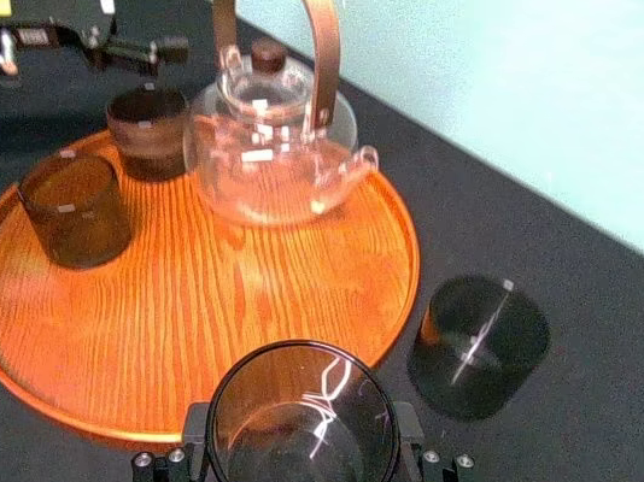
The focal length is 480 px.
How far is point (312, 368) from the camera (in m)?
0.194
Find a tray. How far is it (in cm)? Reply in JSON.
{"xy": [113, 346], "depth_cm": 30.7}
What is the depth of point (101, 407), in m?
0.278
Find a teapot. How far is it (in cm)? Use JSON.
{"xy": [274, 157], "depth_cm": 33.9}
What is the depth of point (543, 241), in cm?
38.9
